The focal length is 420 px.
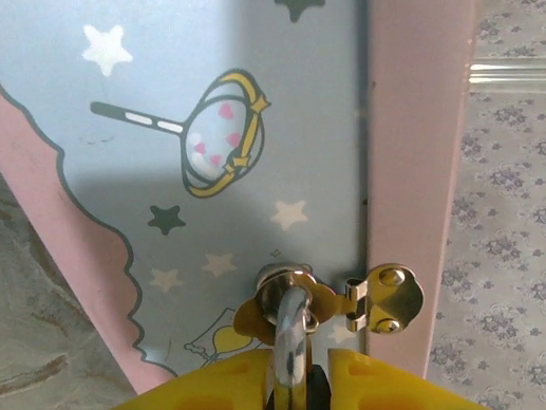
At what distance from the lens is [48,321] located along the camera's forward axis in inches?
5.30

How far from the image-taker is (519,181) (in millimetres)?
640

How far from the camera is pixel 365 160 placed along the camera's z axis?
0.062m

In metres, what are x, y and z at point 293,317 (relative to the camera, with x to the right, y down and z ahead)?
(0.003, 0.019, 0.068)

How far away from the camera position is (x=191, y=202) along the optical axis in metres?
0.070

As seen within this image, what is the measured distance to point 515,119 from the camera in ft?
2.218

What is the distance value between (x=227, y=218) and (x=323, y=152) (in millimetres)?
20

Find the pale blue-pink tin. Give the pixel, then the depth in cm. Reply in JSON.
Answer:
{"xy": [263, 122], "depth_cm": 6.0}

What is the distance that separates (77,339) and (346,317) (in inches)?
4.29

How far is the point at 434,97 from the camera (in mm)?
56

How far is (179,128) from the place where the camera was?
0.061 metres

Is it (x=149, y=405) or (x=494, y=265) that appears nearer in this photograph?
(x=149, y=405)

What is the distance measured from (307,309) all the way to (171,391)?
2.8 cm

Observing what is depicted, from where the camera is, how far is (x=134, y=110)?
0.060m

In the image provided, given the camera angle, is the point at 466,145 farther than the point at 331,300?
Yes

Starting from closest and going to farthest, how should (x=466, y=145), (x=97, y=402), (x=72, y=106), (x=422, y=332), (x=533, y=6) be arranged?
(x=72, y=106) < (x=422, y=332) < (x=97, y=402) < (x=533, y=6) < (x=466, y=145)

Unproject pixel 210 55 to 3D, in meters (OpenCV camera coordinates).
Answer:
(-0.008, -0.019, 0.055)

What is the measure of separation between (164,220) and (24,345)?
0.292ft
